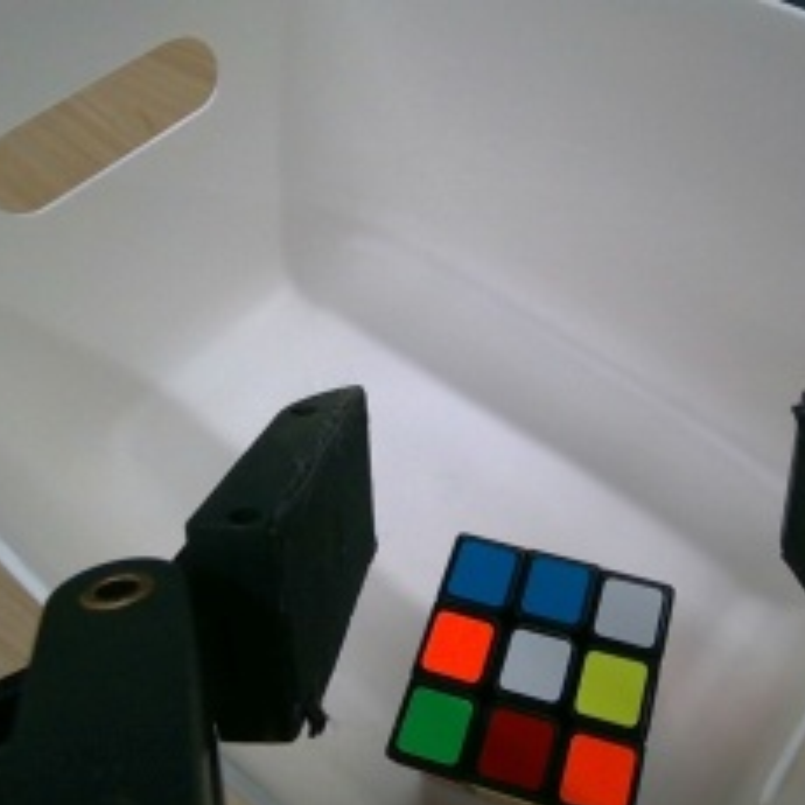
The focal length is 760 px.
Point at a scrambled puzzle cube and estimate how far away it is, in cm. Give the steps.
Location: (526, 708)
Opposite edges: (506, 795), (579, 561)
Span in pixels = sqrt((579 - 506)**2 + (795 - 561)**2) = 245 px
Physical span ~ 5.6 cm
Depth = focal length * physical span / span in pixels = 760 * 5.6 / 245 = 17.4 cm
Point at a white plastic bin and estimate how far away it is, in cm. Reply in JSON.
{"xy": [593, 218], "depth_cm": 25.4}
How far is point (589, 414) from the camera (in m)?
0.28
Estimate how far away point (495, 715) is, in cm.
17.4
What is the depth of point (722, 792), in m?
0.22
